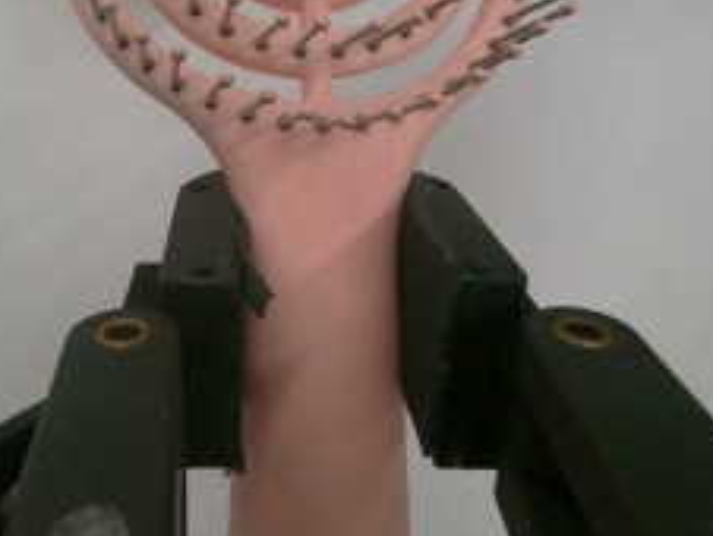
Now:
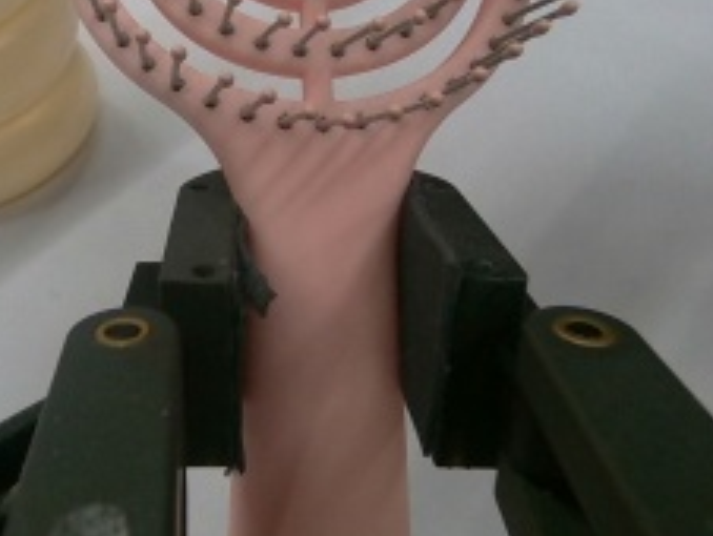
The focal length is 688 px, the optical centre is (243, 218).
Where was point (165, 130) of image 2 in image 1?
out of view
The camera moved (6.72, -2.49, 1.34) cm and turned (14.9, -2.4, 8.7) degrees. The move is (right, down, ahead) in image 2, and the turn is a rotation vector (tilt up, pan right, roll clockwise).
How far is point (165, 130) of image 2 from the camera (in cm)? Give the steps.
Same point in image 1: out of view, so can't triangulate
Depth by eye ≈ 27.4 cm
